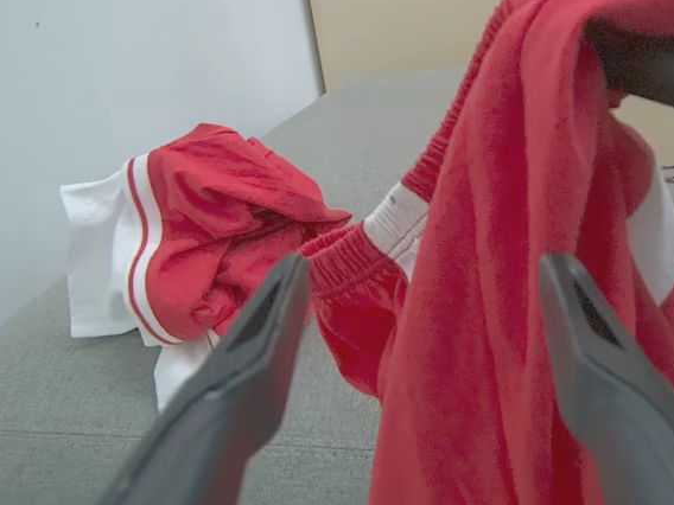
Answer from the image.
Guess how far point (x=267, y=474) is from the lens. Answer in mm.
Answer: Looks like 351 millimetres.
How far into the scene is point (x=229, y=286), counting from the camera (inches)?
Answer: It's about 15.4 inches away.
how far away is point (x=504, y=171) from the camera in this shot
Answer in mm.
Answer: Point (x=504, y=171) sits about 132 millimetres away.
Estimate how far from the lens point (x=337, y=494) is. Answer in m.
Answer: That's 0.337 metres.
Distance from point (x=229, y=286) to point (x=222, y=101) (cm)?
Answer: Close to 69.7 centimetres.
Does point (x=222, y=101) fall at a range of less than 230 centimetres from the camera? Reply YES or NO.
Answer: YES
